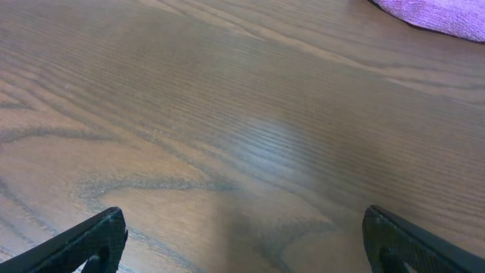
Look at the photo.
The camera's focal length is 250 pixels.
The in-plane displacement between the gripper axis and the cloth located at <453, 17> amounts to 26.6cm right and 7.8cm up.
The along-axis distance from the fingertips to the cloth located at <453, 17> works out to 27.1cm.
